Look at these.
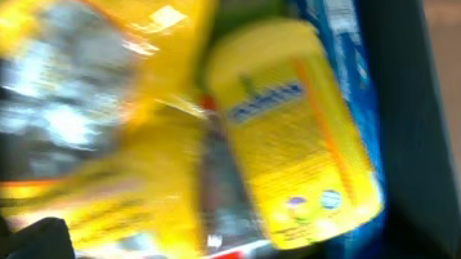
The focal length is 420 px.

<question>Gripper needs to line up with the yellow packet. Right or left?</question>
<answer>left</answer>
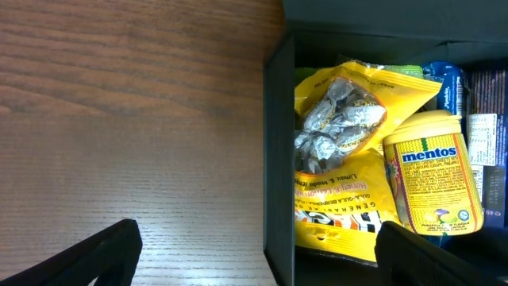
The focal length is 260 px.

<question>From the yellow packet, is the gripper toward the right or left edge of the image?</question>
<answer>left</answer>
